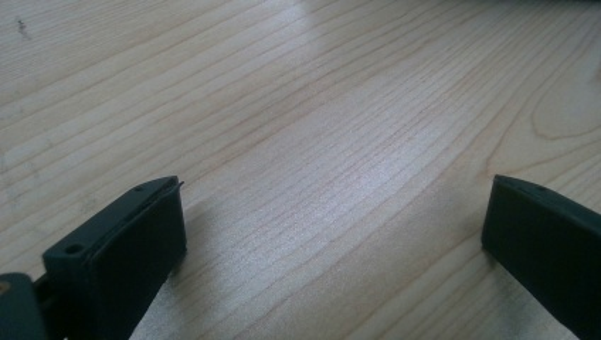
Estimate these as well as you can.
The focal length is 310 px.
(1) Find the real distance, not the image one, between pixel x=116, y=183 and pixel x=475, y=299. (in cm)
Solution: 12.0 centimeters
(2) Range to pixel x=299, y=160, in cm?
Solution: 10.9 centimeters
(3) please estimate depth for pixel x=309, y=230
(in cm)
Solution: 9.8 centimeters
(4) Please report the distance between the lens and pixel x=270, y=234. (in cm)
Solution: 9.8 centimeters
